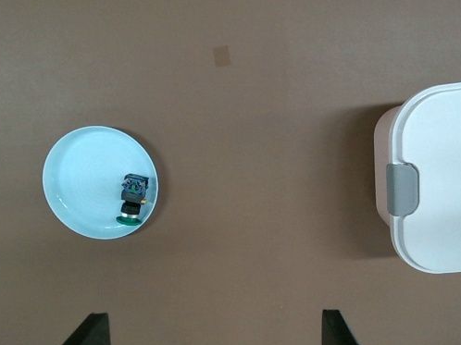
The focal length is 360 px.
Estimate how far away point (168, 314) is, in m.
0.634
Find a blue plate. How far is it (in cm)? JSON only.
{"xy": [88, 163], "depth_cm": 58.0}
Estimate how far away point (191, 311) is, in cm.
63.2
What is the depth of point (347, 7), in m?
0.535
